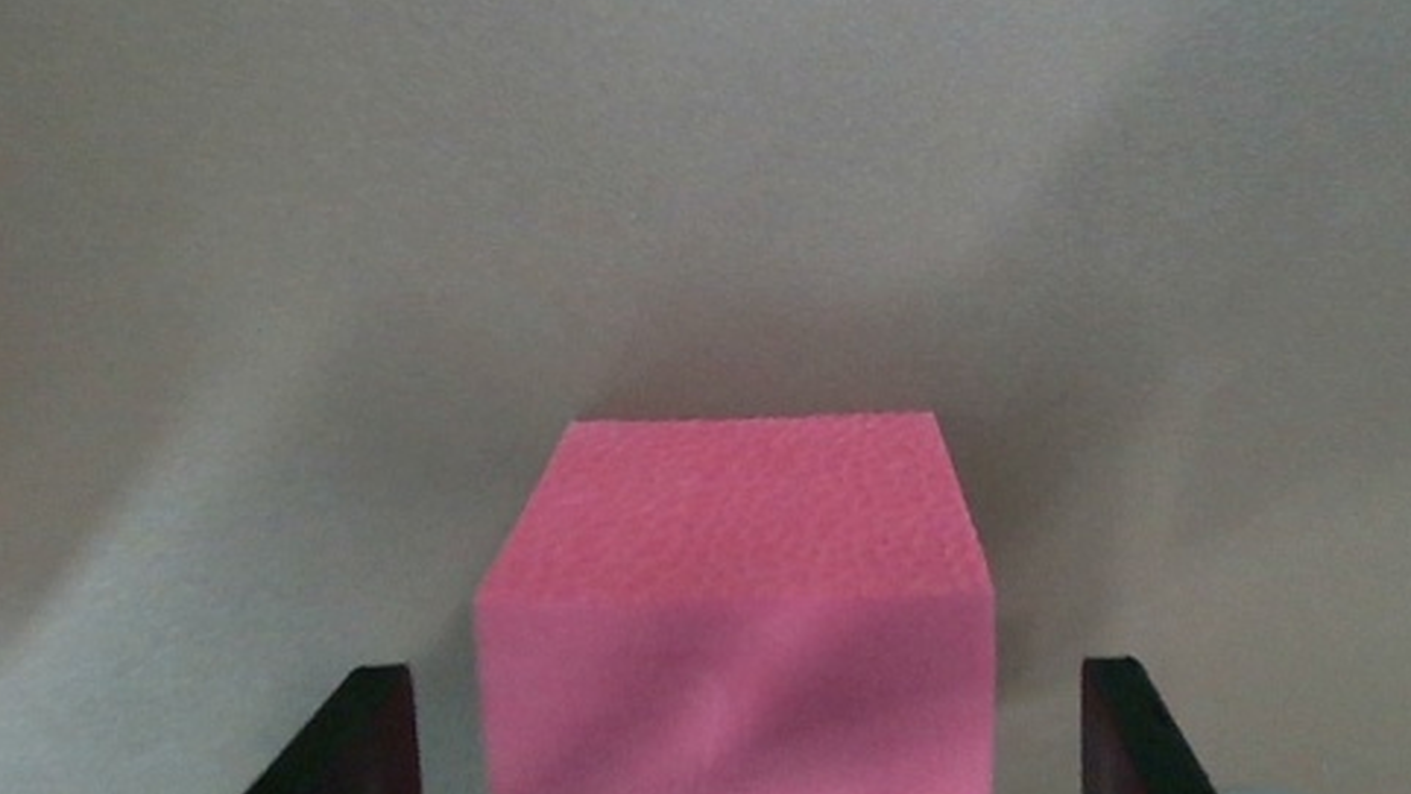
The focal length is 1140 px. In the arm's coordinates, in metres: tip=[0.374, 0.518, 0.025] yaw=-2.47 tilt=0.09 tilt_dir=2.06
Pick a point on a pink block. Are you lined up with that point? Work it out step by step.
Pink block: pixel (739, 610)
Spot straight below the gripper: (751, 674)
Offset right in the picture ≈ 0.002 m
Offset up in the picture ≈ 0.029 m
Picture right, in the arm's axes = (cos(yaw), sin(yaw)) = (cos(-2.47), sin(-2.47)) = (-0.783, -0.622)
Picture up, in the arm's axes = (-sin(yaw), cos(yaw)) = (0.622, -0.783)
Move = offset right * picture right + offset up * picture up = 0.002 * (-0.783, -0.622) + 0.029 * (0.622, -0.783) = (0.016, -0.024) m
Target = tip + move = (0.374, 0.518) + (0.016, -0.024) = (0.390, 0.494) m
Distance to move = sqrt(0.016^2 + (-0.024)^2) = 0.029 m
Lined up (within 0.02 m)? 0.029 >= 0.02, so no
